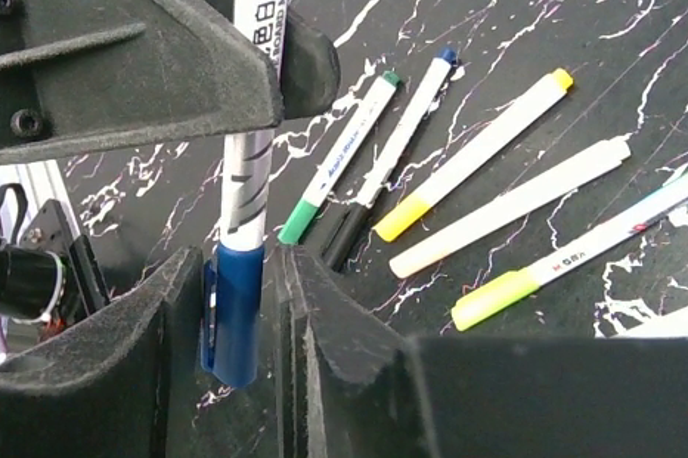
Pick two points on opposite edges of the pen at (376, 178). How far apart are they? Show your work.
True size: about 13.9 cm
Endpoints: (327, 264), (451, 50)
Size in the image = sqrt((451 - 327)^2 + (264 - 50)^2) = 247 px
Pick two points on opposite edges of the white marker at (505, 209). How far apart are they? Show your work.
True size: about 12.3 cm
Endpoints: (392, 271), (626, 144)
Size in the image = sqrt((626 - 392)^2 + (271 - 144)^2) = 266 px
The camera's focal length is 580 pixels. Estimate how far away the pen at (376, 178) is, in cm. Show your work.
Depth = focal length * true size / size in the image = 580 * 13.9 / 247 = 32.6 cm
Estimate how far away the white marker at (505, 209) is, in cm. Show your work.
Depth = focal length * true size / size in the image = 580 * 12.3 / 266 = 26.8 cm
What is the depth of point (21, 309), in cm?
48.8
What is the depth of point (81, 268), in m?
0.511
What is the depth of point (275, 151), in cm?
40.1
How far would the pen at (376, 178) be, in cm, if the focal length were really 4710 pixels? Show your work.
Depth = focal length * true size / size in the image = 4710 * 13.9 / 247 = 265.1 cm
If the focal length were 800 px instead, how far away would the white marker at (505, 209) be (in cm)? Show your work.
Depth = focal length * true size / size in the image = 800 * 12.3 / 266 = 37.0 cm
